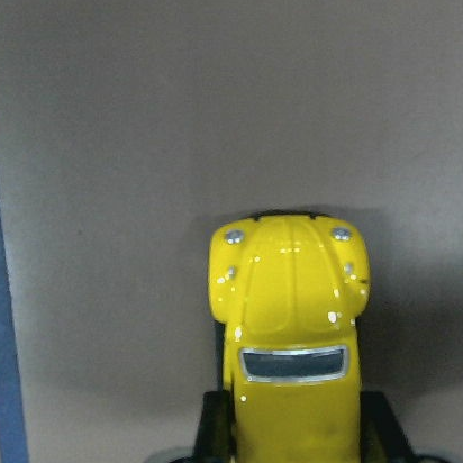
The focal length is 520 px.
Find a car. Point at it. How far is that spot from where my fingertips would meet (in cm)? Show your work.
Where the fingertips would meet: at (299, 418), depth ~ 16.0 cm
Car: at (287, 271), depth ~ 14.5 cm
Forward = object depth - fingertip depth = 14.5 - 16.0 = -1.5 cm
Right of the fingertips ~ -0.5 cm
Down from the fingertips ~ -4.7 cm
Straight-line distance = sqrt(forward**2 + right**2 + down**2) = sqrt((-1.5)**2 + (-0.5)**2 + (-4.7)**2) = 5.0 cm
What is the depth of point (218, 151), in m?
0.170
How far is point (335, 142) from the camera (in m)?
0.170
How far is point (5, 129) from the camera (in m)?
0.168
